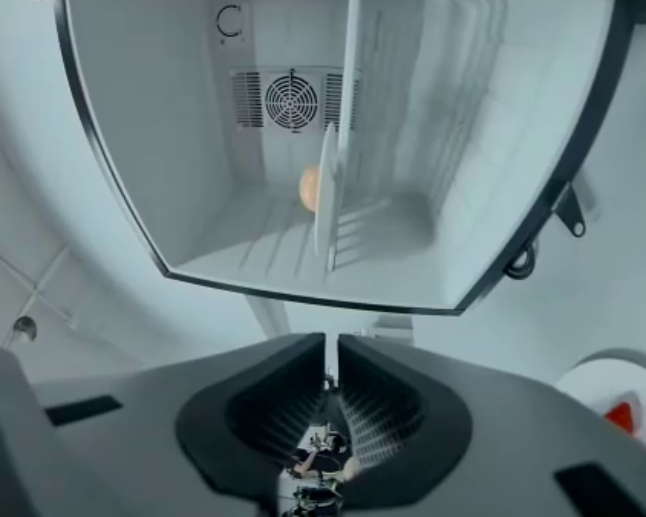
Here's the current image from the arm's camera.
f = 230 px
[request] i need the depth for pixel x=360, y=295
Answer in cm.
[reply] 30.6 cm
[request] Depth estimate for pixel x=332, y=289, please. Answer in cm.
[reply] 31.2 cm
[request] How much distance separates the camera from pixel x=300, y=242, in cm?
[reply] 36.1 cm
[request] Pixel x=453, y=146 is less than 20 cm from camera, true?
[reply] no
